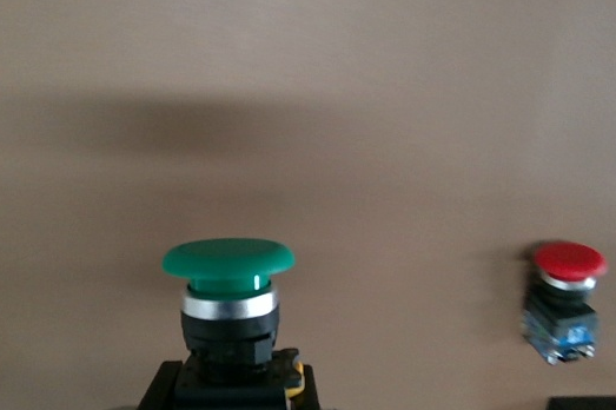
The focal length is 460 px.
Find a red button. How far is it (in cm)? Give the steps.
Pixel: (565, 295)
Edge pixels: (554, 363), (570, 242)
Size in the image = sqrt((570 - 554)^2 + (363 - 242)^2) = 122 px
Real size ≈ 8.5 cm
Depth = focal length * real size / size in the image = 460 * 8.5 / 122 = 32.0 cm
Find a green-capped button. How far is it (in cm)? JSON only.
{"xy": [227, 260], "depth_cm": 14.0}
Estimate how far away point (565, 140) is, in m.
0.289
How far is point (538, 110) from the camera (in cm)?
28.0
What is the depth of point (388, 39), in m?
0.260
